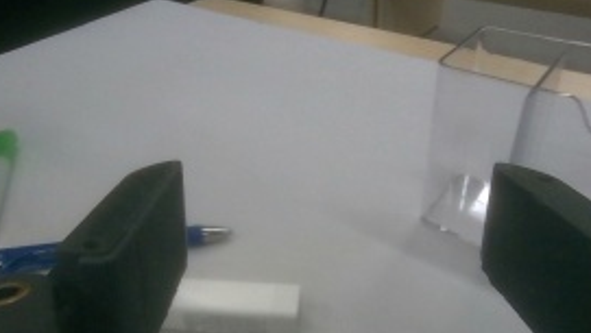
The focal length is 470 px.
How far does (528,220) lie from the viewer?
0.084 metres

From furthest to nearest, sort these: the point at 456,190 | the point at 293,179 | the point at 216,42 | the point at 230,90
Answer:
the point at 216,42, the point at 230,90, the point at 293,179, the point at 456,190

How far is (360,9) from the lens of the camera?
240.4 cm

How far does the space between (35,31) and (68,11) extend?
0.266 ft

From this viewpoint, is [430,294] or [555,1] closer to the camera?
[430,294]

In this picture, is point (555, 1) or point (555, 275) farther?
point (555, 1)

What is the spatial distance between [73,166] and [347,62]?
0.880 ft

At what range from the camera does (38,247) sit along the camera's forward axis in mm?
269

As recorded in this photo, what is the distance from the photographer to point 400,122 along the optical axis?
373 millimetres

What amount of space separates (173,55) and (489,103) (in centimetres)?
36.8

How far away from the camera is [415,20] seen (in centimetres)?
205.9

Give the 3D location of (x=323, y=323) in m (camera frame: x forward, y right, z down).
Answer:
(0.231, 0.014, 0.076)

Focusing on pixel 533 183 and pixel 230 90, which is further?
pixel 230 90

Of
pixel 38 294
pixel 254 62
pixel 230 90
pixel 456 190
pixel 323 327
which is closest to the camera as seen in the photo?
pixel 38 294

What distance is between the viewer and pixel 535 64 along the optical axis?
0.813ft

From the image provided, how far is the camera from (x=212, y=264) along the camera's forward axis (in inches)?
10.39

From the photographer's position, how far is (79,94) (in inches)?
17.21

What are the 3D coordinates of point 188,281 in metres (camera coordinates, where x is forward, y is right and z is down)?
(0.227, -0.051, 0.056)

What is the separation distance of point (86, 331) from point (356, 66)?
41.9 centimetres

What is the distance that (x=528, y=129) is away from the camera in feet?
0.704

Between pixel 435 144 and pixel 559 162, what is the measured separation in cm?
6.0

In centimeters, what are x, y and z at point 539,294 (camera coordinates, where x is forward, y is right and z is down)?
(8.2, 4.2, 2.2)

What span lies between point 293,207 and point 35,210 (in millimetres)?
170
